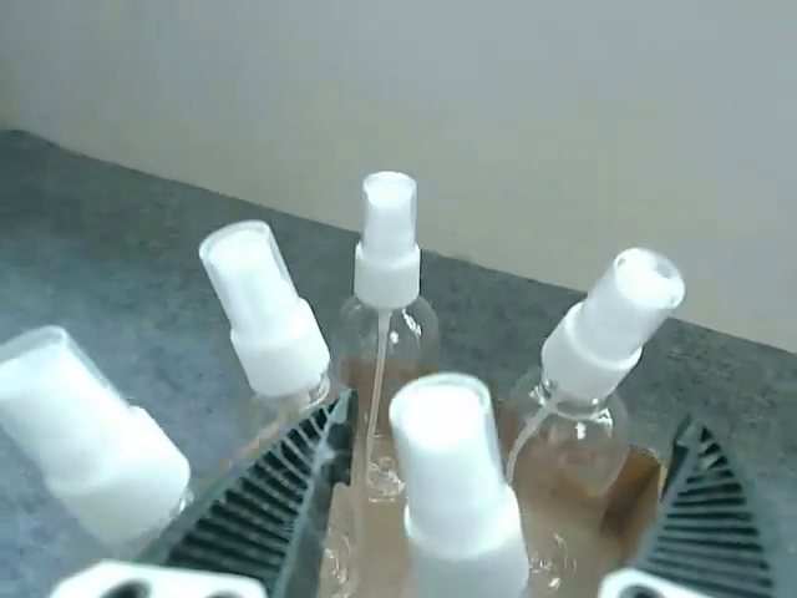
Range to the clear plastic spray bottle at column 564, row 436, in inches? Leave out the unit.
7

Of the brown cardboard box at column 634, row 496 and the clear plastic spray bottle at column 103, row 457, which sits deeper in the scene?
brown cardboard box

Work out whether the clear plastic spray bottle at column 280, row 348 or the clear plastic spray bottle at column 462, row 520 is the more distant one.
clear plastic spray bottle at column 280, row 348

